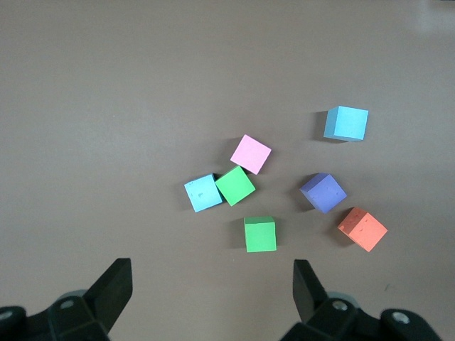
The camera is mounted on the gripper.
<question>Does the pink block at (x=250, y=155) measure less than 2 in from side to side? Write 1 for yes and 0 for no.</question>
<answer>0</answer>
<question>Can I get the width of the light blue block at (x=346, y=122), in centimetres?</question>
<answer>I'd estimate 7.7 cm.</answer>
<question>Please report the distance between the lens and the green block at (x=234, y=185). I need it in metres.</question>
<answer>Around 0.558 m.</answer>
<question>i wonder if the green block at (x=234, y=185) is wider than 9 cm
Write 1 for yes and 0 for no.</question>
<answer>0</answer>
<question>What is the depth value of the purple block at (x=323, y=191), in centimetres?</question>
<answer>I'd say 56.0 cm.</answer>
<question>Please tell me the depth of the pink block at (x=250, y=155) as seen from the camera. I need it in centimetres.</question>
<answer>55.4 cm.</answer>
